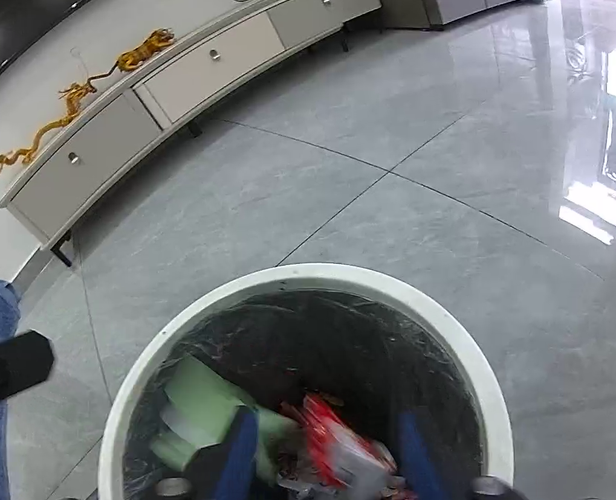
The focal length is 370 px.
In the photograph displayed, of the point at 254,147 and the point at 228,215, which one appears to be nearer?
the point at 228,215

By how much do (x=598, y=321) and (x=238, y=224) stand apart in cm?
78.6

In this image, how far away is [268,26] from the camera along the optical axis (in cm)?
134.0

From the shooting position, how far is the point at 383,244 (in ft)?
2.227

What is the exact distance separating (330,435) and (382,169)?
0.677m

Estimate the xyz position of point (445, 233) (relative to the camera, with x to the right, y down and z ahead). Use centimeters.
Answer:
(24.7, -3.5, 64.1)

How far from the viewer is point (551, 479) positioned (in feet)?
1.028

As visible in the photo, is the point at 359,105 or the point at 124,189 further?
the point at 124,189

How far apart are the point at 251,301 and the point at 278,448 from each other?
13.9cm

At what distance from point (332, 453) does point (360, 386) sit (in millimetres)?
65

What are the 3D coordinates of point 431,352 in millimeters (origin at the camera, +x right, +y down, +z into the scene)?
(71, 58, 199)

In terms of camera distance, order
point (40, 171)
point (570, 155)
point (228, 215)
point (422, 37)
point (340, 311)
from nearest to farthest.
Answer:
1. point (340, 311)
2. point (570, 155)
3. point (228, 215)
4. point (40, 171)
5. point (422, 37)

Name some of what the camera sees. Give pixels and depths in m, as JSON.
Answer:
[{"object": "white round bin", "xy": [316, 334], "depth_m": 0.279}, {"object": "red snack wrapper", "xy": [330, 439], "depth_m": 0.267}, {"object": "green paper", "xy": [201, 403], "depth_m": 0.253}]

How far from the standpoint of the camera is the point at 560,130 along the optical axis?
726 mm

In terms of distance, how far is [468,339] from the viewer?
18.4 centimetres

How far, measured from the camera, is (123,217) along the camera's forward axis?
4.242 ft

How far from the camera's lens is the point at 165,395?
0.251 metres

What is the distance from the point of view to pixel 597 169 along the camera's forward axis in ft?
1.988
